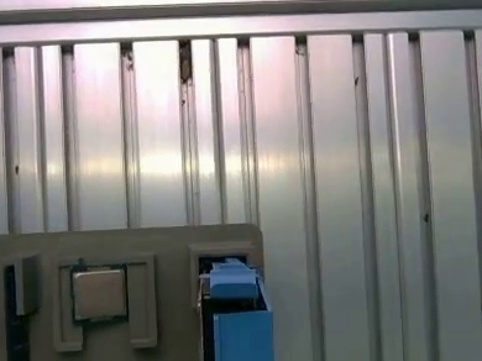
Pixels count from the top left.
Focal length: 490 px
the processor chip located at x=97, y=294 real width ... 0.032 meters.
